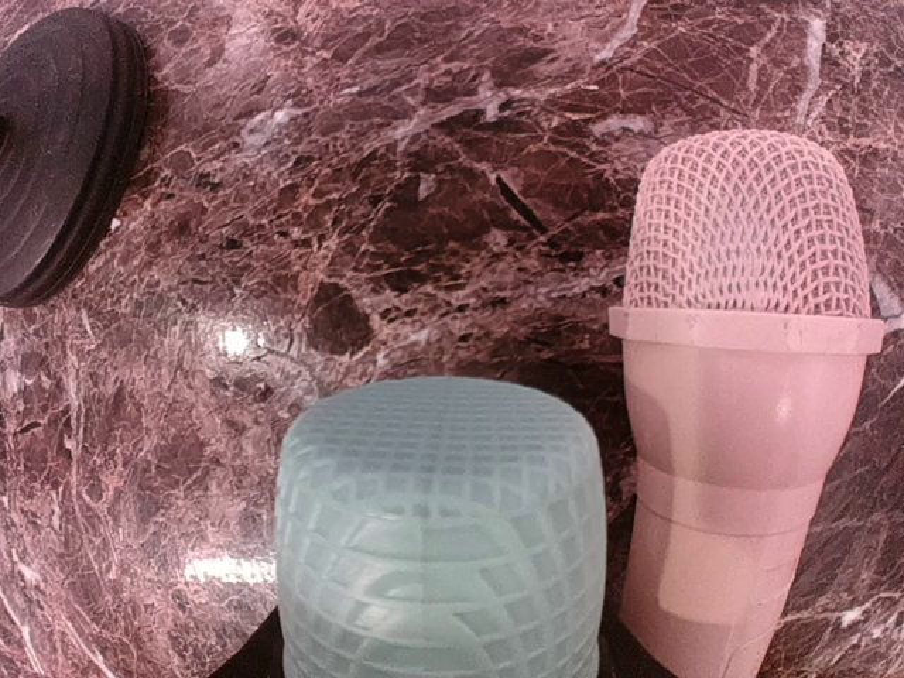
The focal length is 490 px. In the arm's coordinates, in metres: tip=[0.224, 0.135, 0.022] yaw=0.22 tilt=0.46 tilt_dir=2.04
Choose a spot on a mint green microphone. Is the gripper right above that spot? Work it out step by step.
Mint green microphone: pixel (441, 504)
Spot straight below the gripper: (447, 558)
Gap right in the image ≈ 0.004 m
Gap up in the image ≈ 0.033 m
Image right, in the arm's axes = (cos(yaw), sin(yaw)) = (cos(0.22), sin(0.22)) = (0.976, 0.218)
Image up, in the arm's axes = (-sin(yaw), cos(yaw)) = (-0.218, 0.976)
Move = gap right · image right + gap up · image up = 0.004 · (0.976, 0.218) + 0.033 · (-0.218, 0.976) = (-0.003, 0.033) m
New position = tip + move = (0.224, 0.135) + (-0.003, 0.033) = (0.221, 0.168) m
Length of the move = √((-0.003)² + 0.033²) = 0.033 m
Lined up (within 0.02 m)? 0.033 ≥ 0.02, so no
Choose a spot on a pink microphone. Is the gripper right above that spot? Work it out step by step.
Pink microphone: pixel (745, 325)
Spot straight below the gripper: (447, 558)
Gap right in the image ≈ 0.045 m
Gap up in the image ≈ 0.054 m
Image right, in the arm's axes = (cos(yaw), sin(yaw)) = (cos(0.22), sin(0.22)) = (0.976, 0.218)
Image up, in the arm's axes = (-sin(yaw), cos(yaw)) = (-0.218, 0.976)
Move = gap right · image right + gap up · image up = 0.045 · (0.976, 0.218) + 0.054 · (-0.218, 0.976) = (0.032, 0.063) m
New position = tip + move = (0.224, 0.135) + (0.032, 0.063) = (0.256, 0.198) m
Length of the move = √(0.032² + 0.063²) = 0.071 m
Lined up (within 0.02 m)? 0.071 ≥ 0.02, so no
